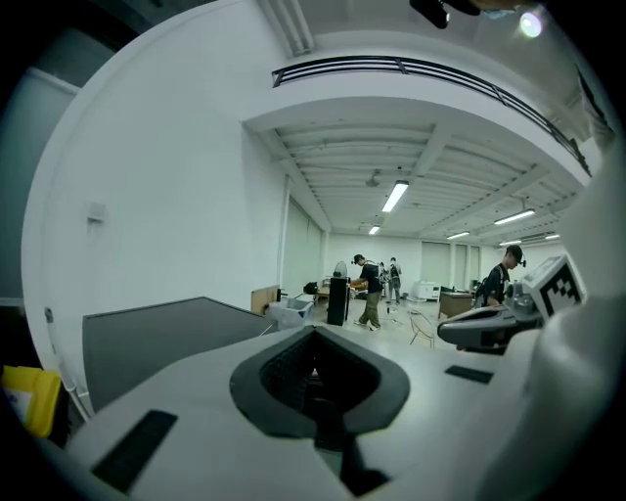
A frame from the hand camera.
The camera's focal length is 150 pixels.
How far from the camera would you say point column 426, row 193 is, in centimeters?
It's roughly 251.9 centimeters from the lens.
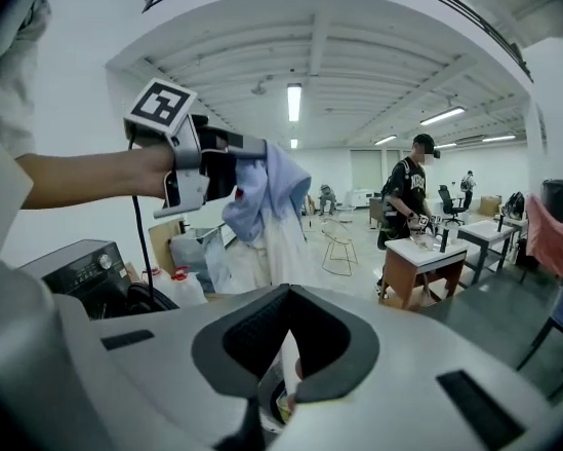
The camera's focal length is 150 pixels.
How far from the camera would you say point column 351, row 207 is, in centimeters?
It's roughly 532.5 centimeters from the lens.
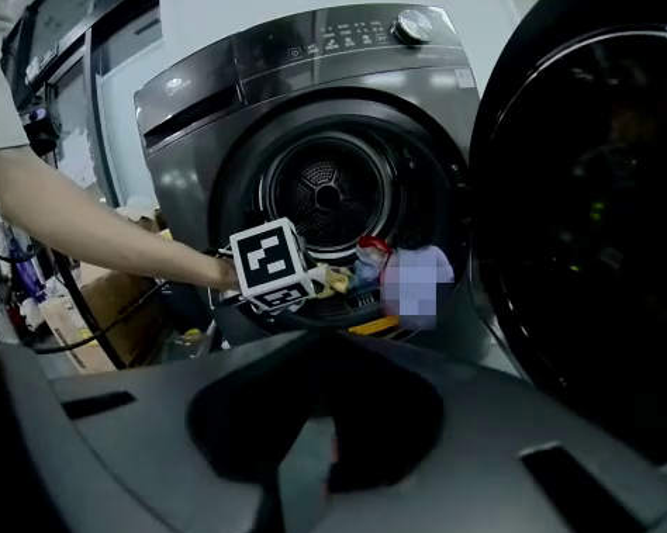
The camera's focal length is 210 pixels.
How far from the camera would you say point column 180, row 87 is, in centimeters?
It's roughly 20.7 centimeters from the lens.
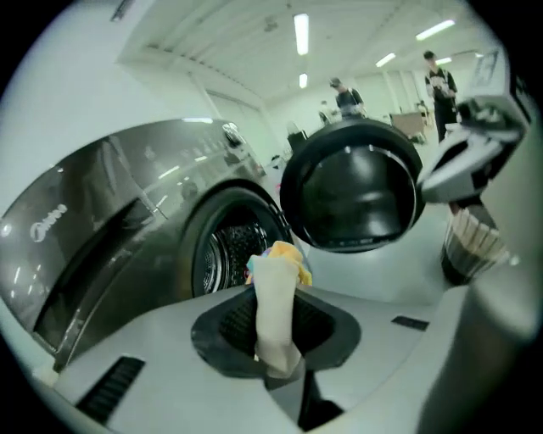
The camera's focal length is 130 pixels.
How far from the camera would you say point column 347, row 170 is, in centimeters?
It's roughly 27.2 centimeters from the lens.
